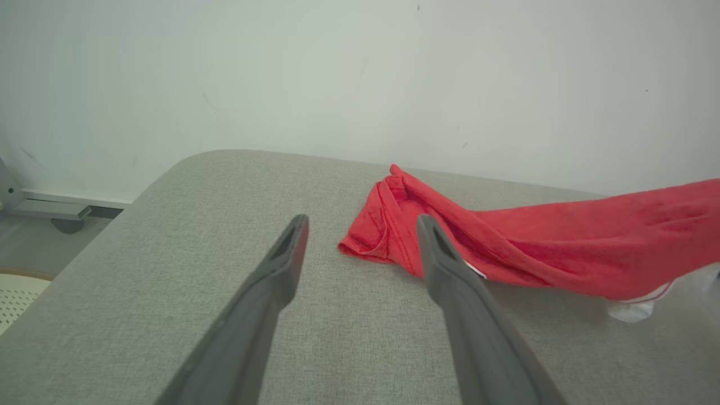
Between the point at [612, 83] and the point at [437, 368], the one more in the foreground is the point at [437, 368].
The point at [469, 103] is at a depth of 59.0 centimetres.
Measured from the camera, the point at [155, 304] is 22.1 centimetres away.
The distance from the point at [436, 279] to the point at [612, 83] is 77.2 centimetres.
